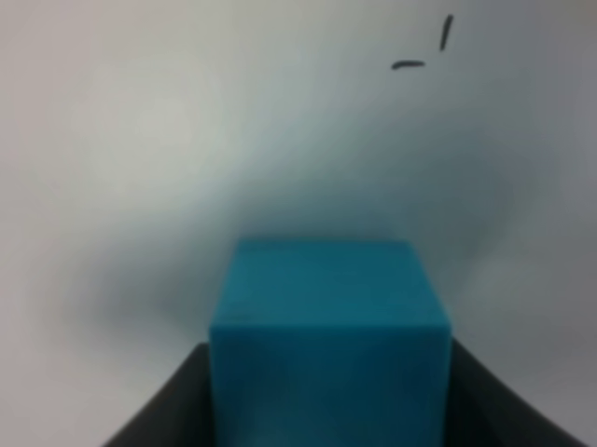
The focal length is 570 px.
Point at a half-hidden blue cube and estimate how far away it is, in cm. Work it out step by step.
Location: (330, 339)
Endpoints: (210, 343), (450, 343)
Size in pixels = 450 - 210 = 240 px
Real size: about 4.4 cm
Depth = focal length * real size / size in pixels = 570 * 4.4 / 240 = 10.4 cm
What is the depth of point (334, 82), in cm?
12.5
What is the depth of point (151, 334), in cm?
14.2
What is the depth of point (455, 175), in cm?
13.2
